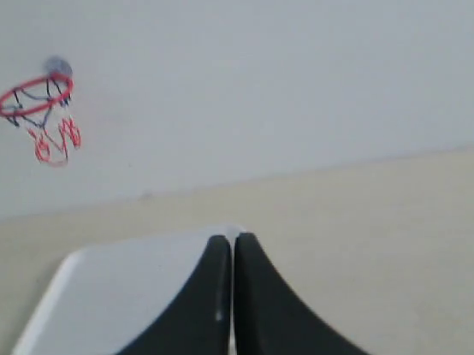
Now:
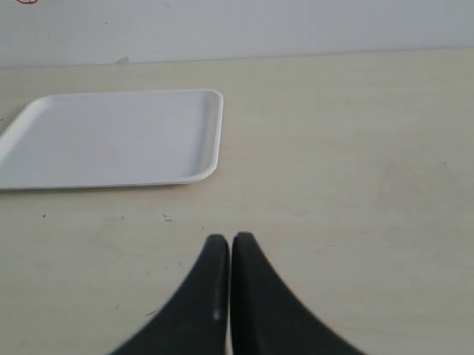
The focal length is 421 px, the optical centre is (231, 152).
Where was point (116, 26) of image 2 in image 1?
[139, 170]
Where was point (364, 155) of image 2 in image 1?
[396, 295]
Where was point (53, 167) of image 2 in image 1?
[90, 337]
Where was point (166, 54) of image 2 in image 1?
[187, 188]
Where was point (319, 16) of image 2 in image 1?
[327, 141]
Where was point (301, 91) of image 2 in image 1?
[322, 220]
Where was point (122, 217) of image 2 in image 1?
out of view
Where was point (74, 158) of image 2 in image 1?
[109, 324]
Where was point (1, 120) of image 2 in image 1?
[37, 281]
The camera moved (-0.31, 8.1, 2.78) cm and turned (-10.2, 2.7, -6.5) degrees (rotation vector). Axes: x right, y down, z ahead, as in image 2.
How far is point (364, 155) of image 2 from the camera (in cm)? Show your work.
In image 1: (396, 295)
Lens distortion: small
With the camera's turn undone = (396, 295) rotated by (10.2, -2.7, 6.5) degrees = (355, 229)
Disparity in y = 229 − 155 = 74 px
Pixels from centre = 229 − 152 = 77 px
Depth = (focal length × move down − pixels from centre × move ahead) ÷ disparity = (421 × 8.1 − 77 × 2.78) ÷ 74 = (3410.1 − 214.06) ÷ 74 = 3196.04 ÷ 74 = 43.2 cm
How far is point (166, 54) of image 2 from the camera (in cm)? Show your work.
In image 1: (187, 188)
Lens distortion: small
With the camera's turn undone = (187, 188) rotated by (10.2, -2.7, 6.5) degrees = (167, 107)
Disparity in y = 107 − 54 = 53 px
Pixels from centre = 107 − 152 = -45 px
Depth = (focal length × move down − pixels from centre × move ahead) ÷ disparity = (421 × 8.1 − (-45) × 2.78) ÷ 53 = (3410.1 − (-125.1)) ÷ 53 = 3535.2 ÷ 53 = 66.7 cm
